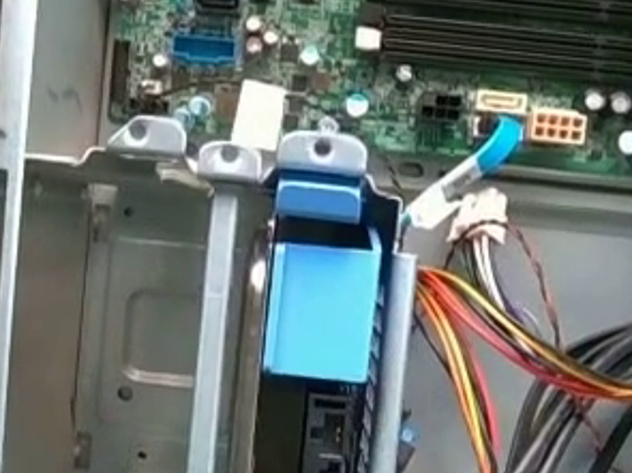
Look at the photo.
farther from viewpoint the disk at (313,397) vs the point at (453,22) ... The point at (453,22)
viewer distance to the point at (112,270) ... 33 centimetres
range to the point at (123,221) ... 33 centimetres
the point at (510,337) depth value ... 26 centimetres
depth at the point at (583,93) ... 31 centimetres
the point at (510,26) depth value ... 31 centimetres
